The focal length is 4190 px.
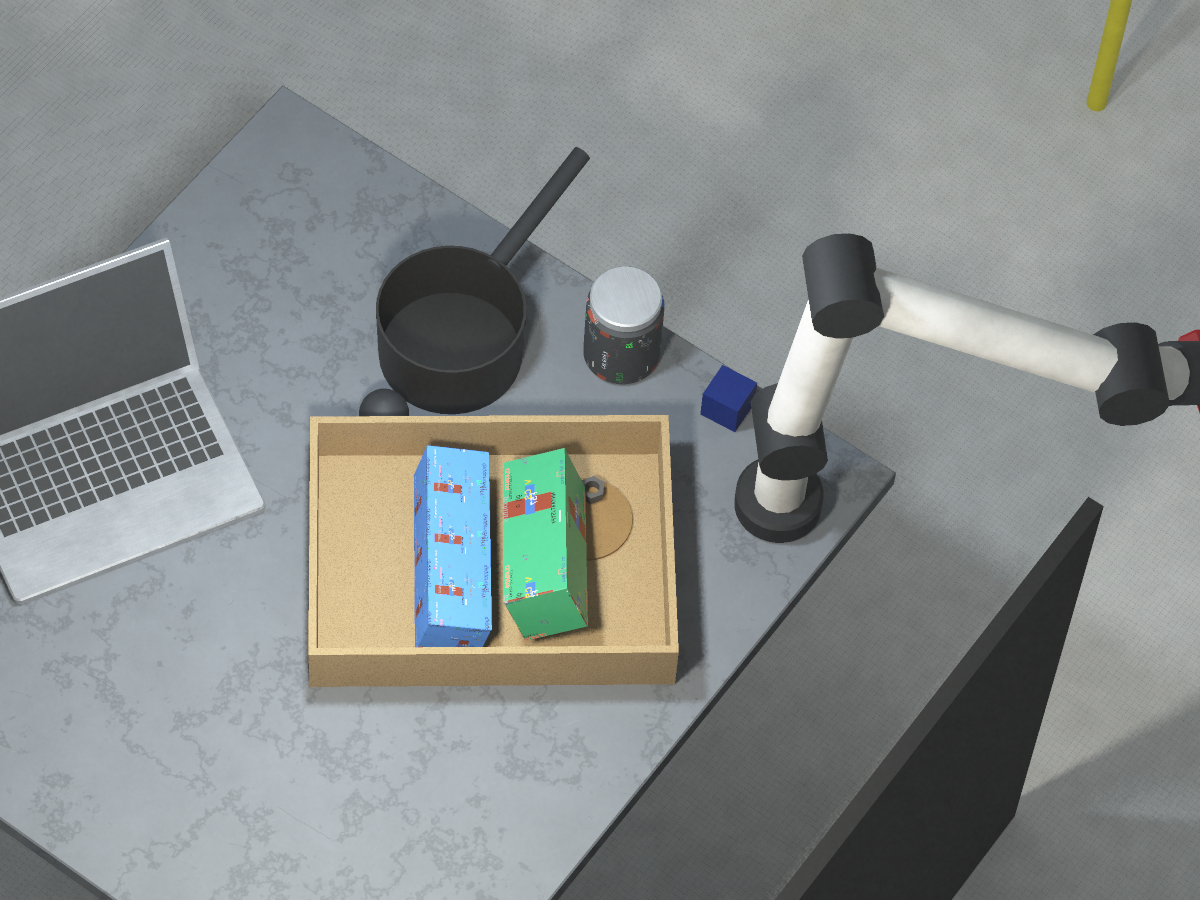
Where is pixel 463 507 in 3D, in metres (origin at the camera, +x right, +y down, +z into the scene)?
(-0.150, 0.063, 4.617)

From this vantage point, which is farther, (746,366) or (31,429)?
(746,366)

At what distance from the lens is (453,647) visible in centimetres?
452.7

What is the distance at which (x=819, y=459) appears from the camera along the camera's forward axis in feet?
14.945

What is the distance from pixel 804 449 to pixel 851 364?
101.7cm

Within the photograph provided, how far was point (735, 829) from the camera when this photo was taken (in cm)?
518.6

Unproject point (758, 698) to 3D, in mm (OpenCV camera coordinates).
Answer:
(200, 313, 5280)

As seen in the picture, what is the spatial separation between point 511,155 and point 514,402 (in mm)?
975

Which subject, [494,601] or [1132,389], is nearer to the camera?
[1132,389]

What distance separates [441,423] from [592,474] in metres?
0.186

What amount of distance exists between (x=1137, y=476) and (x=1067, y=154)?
0.512m

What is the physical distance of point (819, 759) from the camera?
206.28 inches

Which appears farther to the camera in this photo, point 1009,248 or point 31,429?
point 1009,248

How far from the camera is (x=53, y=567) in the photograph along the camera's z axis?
4630 mm

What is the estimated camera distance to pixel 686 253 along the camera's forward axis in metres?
5.617

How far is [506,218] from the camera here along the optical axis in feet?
18.484

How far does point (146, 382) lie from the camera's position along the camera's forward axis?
474.9cm
